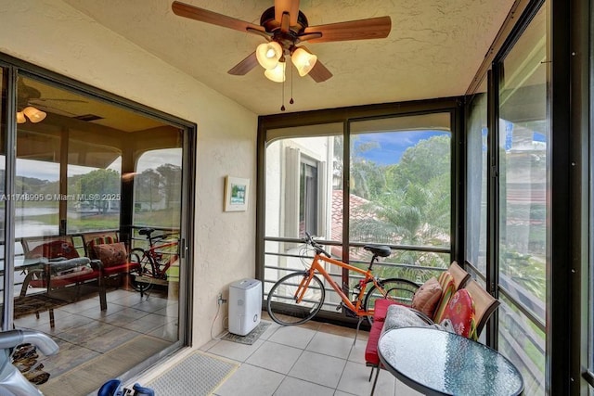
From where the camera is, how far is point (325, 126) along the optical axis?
3.34 metres

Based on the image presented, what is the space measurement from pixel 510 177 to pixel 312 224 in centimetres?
278

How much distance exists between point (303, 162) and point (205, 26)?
265 cm

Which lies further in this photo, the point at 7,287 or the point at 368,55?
the point at 368,55

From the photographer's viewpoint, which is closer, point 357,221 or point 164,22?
point 164,22

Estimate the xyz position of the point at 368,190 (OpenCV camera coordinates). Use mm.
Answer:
(866, -89, 3252)

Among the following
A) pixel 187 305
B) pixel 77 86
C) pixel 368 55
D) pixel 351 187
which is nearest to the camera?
pixel 77 86

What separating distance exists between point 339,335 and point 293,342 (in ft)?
1.74

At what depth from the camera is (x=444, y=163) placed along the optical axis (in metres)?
2.92

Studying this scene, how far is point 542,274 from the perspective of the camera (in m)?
1.26

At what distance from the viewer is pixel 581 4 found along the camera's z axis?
3.40ft

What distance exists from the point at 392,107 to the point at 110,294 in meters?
3.25

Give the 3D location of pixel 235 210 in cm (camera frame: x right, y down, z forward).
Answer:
(-71, 14, 311)

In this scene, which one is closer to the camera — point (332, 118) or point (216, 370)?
point (216, 370)

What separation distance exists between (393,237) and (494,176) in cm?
145

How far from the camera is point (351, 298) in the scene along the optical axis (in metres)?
3.11

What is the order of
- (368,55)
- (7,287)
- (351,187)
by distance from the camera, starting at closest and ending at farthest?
1. (7,287)
2. (368,55)
3. (351,187)

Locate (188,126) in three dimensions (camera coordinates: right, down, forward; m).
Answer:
(-1.01, -0.67, 2.54)

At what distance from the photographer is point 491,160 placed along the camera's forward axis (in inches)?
74.7

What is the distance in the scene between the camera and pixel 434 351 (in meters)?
1.36

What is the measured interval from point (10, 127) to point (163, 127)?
1.04 meters

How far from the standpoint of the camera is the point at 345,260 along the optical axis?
324 centimetres

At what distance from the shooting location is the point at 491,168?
189 centimetres
